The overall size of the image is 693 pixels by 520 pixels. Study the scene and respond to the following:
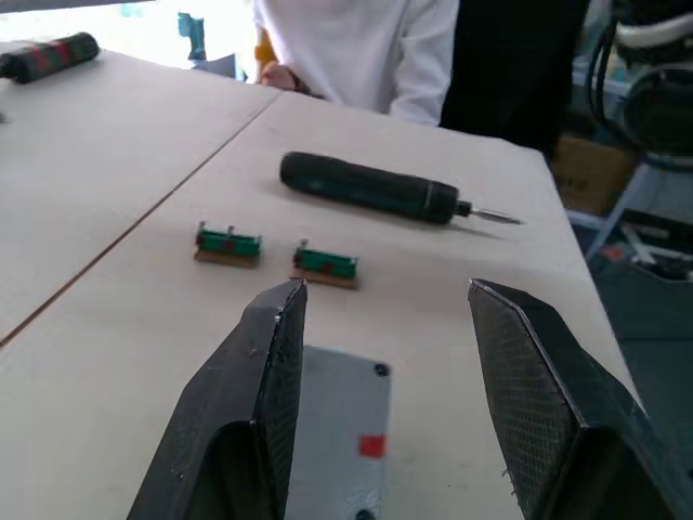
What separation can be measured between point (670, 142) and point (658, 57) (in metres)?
0.049

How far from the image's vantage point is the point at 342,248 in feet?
1.176

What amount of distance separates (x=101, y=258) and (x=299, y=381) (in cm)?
28.1

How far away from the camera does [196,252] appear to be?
31.9 centimetres

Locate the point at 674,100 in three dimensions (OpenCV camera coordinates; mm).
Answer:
(187, -90, 242)

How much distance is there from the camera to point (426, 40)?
751 millimetres

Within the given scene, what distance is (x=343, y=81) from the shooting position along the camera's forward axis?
81.4 centimetres

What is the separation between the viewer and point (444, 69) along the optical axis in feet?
2.571

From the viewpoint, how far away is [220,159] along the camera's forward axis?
44.8 centimetres

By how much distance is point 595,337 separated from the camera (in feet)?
1.077

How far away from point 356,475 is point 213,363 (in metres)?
0.116

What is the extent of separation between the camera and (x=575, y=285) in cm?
37.9

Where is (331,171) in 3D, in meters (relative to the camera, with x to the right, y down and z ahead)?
(-0.015, -0.080, 0.396)

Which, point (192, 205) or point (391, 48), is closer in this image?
point (192, 205)

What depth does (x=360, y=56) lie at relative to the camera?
31.15 inches

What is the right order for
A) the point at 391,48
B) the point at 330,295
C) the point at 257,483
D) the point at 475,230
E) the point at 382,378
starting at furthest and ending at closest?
the point at 391,48 → the point at 475,230 → the point at 330,295 → the point at 382,378 → the point at 257,483

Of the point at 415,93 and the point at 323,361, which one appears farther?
the point at 415,93

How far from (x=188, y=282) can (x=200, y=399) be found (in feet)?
0.846

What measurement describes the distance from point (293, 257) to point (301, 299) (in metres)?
0.236

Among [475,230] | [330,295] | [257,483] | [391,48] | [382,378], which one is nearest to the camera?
[257,483]

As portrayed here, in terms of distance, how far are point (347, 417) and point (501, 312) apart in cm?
11.5

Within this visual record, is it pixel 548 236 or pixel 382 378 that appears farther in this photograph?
pixel 548 236

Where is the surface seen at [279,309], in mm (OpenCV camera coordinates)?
(-12, 9, 76)
